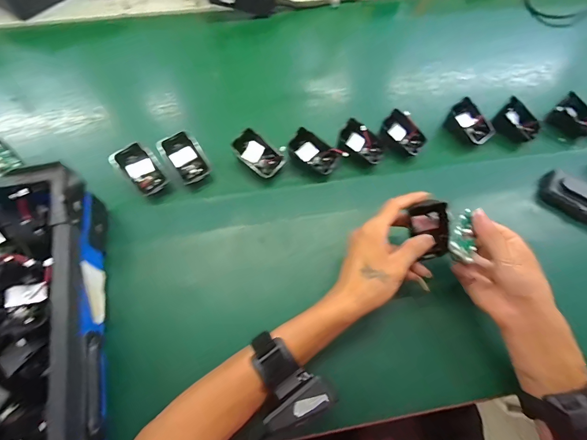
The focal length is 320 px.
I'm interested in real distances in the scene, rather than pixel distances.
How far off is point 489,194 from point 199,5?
600 millimetres

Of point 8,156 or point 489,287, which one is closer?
point 489,287

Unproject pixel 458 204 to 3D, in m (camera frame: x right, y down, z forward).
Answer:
(0.254, -0.024, 0.493)

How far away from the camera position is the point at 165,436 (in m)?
0.295

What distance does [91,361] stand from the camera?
12.72 inches

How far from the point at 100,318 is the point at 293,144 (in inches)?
12.39

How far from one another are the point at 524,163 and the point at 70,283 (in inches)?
23.49

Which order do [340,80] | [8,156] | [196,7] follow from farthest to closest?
[340,80]
[196,7]
[8,156]

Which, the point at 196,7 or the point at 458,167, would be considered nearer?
the point at 458,167

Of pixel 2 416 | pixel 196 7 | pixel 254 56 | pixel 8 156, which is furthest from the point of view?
pixel 254 56

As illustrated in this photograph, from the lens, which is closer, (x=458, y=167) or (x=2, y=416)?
(x=2, y=416)

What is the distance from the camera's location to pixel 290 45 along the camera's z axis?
692 millimetres

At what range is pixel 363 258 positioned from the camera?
0.332 metres

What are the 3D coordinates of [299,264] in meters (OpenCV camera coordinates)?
(0.008, 0.058, 0.420)

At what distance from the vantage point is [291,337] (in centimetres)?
31.6

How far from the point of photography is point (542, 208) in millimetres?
458

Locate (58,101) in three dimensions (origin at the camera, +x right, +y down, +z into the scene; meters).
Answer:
(-0.506, -0.254, 0.721)

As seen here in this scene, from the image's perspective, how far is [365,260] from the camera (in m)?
0.330

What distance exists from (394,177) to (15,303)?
18.59 inches

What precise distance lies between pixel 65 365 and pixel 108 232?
0.175 meters

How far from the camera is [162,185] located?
446 millimetres

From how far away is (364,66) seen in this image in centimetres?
80.0

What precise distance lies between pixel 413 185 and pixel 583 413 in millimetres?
321
